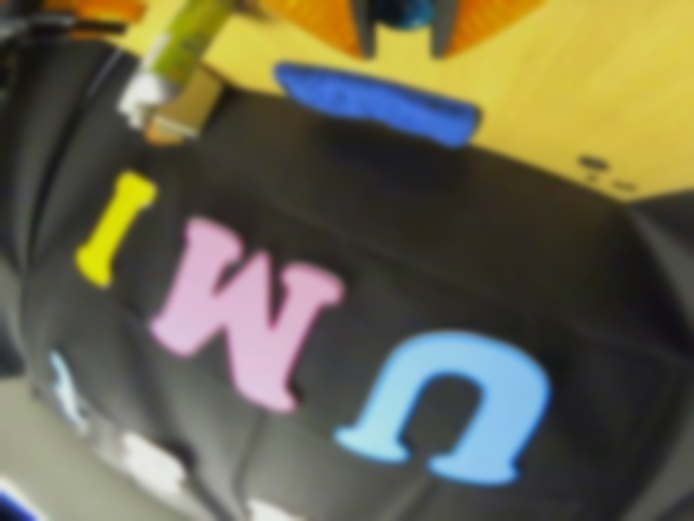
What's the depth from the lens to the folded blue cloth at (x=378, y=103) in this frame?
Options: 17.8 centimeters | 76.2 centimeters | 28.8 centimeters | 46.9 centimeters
46.9 centimeters
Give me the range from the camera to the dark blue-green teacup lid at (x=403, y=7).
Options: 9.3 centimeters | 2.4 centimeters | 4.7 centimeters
9.3 centimeters
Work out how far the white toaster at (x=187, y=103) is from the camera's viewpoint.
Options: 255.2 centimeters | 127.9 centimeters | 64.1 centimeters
64.1 centimeters
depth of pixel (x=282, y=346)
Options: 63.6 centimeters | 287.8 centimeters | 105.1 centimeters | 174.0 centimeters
63.6 centimeters
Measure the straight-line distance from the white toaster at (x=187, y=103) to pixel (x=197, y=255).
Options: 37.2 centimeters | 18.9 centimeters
37.2 centimeters
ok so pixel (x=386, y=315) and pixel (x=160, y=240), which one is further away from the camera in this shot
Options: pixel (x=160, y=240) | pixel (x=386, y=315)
pixel (x=160, y=240)
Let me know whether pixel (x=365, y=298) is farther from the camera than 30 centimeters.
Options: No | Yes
Yes
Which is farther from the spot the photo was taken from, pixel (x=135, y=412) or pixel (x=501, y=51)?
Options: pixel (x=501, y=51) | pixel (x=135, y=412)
pixel (x=135, y=412)
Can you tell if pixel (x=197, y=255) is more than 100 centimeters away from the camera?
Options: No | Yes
No
